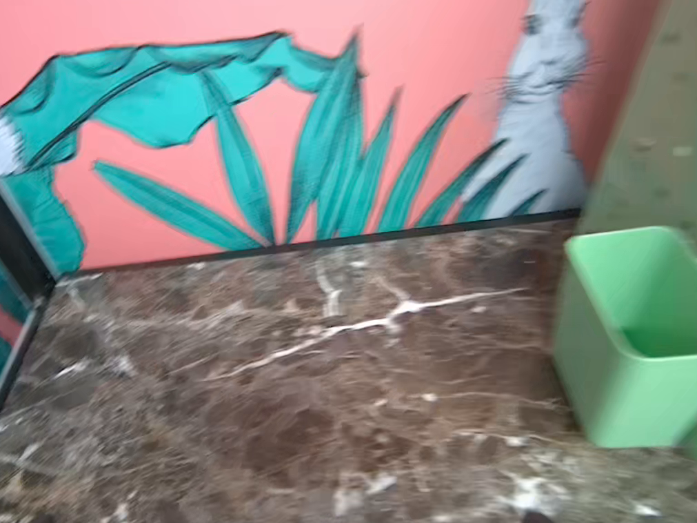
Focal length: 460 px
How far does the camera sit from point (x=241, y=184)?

Approx. 46.2 cm

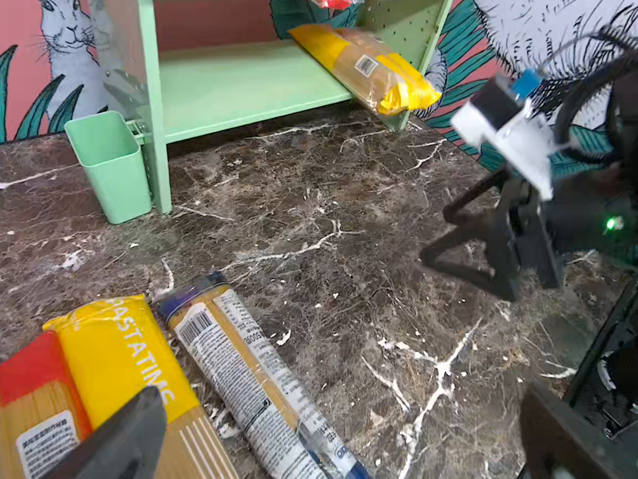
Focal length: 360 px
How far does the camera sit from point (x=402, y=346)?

Approx. 44.7 cm

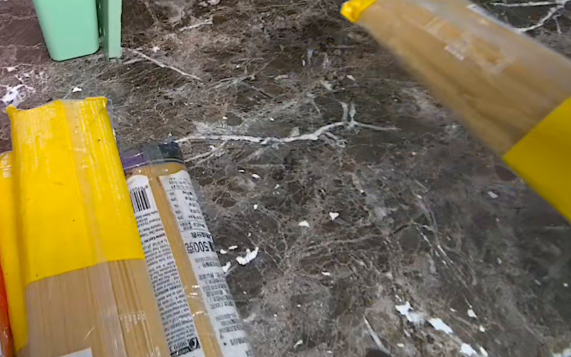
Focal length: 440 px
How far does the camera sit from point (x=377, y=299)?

Approx. 38.5 cm

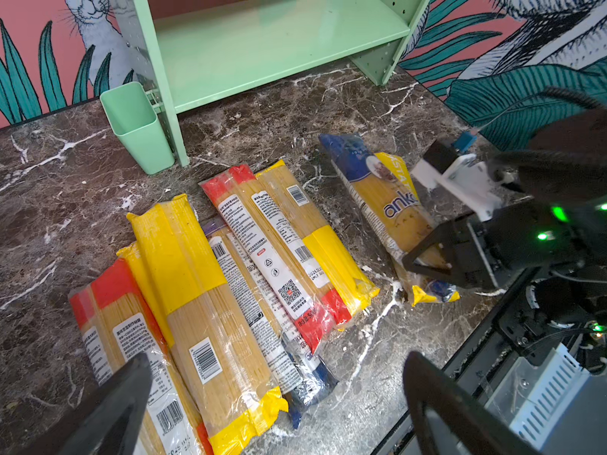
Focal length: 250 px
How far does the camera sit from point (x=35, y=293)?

Approx. 31.1 cm

